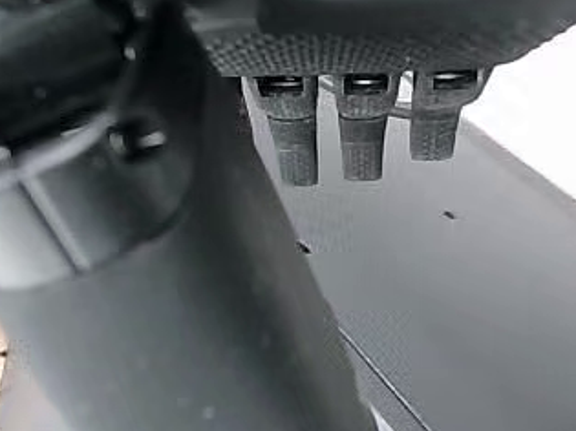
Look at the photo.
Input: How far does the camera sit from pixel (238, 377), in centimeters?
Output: Roughly 6.8 centimeters.
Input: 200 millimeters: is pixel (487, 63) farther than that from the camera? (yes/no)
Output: No.
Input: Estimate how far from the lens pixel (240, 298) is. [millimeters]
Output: Pixel (240, 298) sits about 66 millimeters away.
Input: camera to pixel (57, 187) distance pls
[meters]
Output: Its depth is about 0.054 meters.
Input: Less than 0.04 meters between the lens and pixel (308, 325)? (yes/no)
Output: No.
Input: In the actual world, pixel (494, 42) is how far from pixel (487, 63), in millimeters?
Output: It's about 9 millimeters.
